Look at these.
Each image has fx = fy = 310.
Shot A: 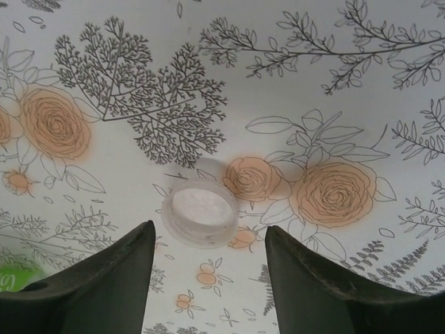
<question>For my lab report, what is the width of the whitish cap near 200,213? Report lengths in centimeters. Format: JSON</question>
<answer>{"answer_cm": 4.6}</answer>
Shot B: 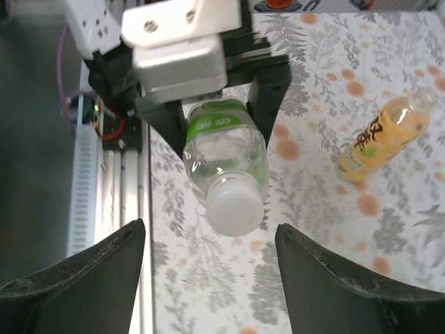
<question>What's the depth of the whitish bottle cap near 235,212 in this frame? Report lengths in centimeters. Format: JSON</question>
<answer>{"answer_cm": 17.2}</answer>
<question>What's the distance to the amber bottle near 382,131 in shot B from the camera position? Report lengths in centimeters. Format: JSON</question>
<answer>{"answer_cm": 43.3}</answer>
